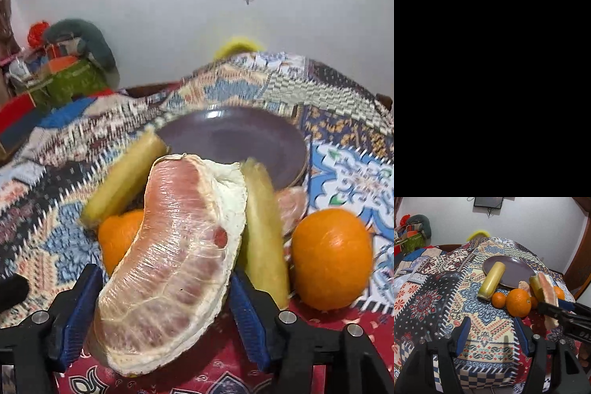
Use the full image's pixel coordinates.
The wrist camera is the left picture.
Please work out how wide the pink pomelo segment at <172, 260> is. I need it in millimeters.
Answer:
49mm
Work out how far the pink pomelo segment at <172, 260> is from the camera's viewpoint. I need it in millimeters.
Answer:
103mm
